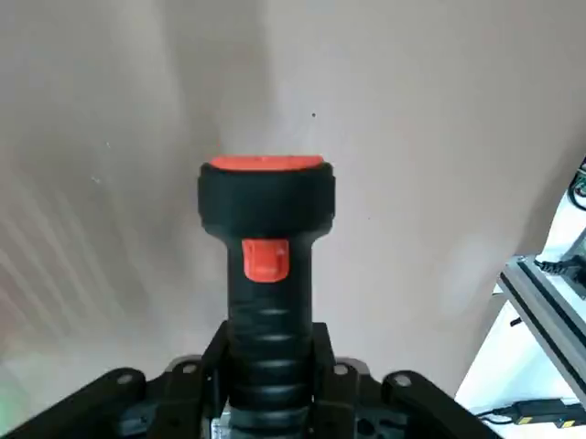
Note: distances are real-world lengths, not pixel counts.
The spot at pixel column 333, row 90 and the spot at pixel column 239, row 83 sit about 3.2 in from each other.
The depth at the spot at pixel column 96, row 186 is 13.5 in.
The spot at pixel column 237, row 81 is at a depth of 11.7 in.
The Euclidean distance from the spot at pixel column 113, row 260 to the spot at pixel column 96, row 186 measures 3.8 in.
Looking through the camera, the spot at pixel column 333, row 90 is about 12.1 in away.
